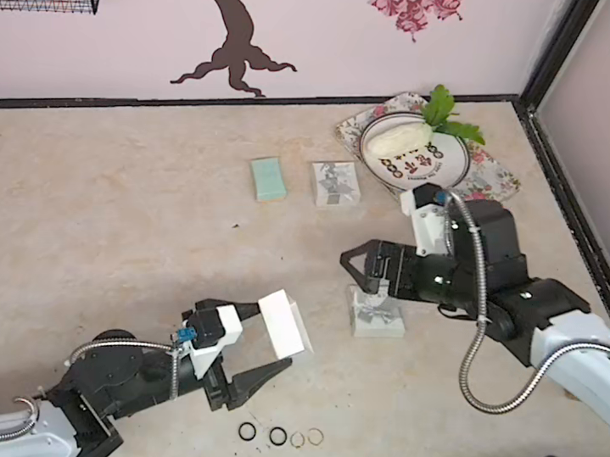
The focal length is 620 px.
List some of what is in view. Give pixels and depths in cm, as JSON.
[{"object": "clear plastic ring bag", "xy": [336, 184], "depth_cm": 105.6}, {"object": "mint green box lid", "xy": [268, 182], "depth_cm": 107.4}, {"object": "white toy radish", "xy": [438, 114], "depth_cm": 116.1}]
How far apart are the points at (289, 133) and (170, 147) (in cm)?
23.0
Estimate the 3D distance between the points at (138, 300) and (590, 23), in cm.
92.4
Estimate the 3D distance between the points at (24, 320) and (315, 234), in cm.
48.8
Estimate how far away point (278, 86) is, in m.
1.238
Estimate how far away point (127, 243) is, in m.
1.029
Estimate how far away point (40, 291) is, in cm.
97.0
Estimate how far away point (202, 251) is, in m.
1.020
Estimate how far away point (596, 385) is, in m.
0.525
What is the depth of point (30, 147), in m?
1.166
